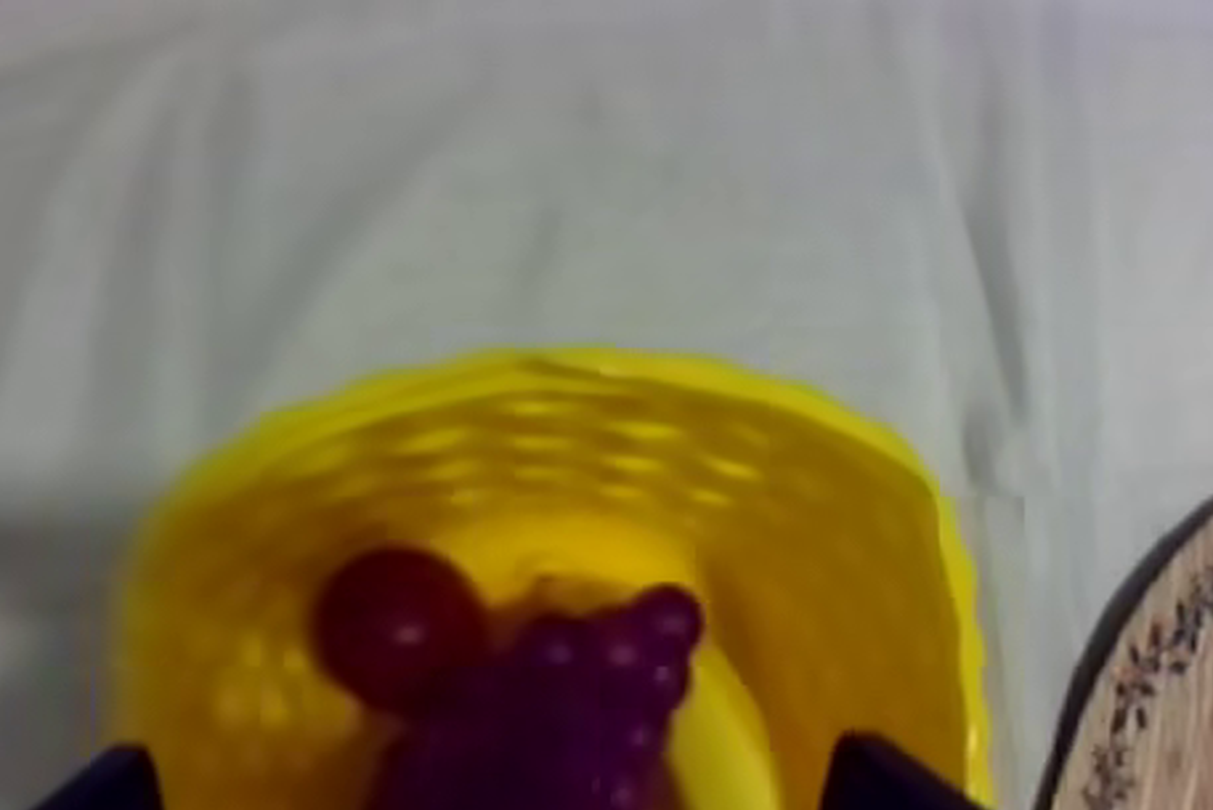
- Tell me how far into the scene the small red fruit @ <399, 625> sits, measured from the camera.
1: 13.2 cm
2: 63.3 cm
3: 138.6 cm
4: 28.9 cm
- 4
- From where this photo was taken, how far away is the grapes @ <524, 774>?
1: 57.9 cm
2: 17.2 cm
3: 38.6 cm
4: 25.8 cm
- 4
- Planning a pinch grasp: is the small red fruit @ <399, 625> narrower than the 10 cm finger gap?
1: No
2: Yes
- 2
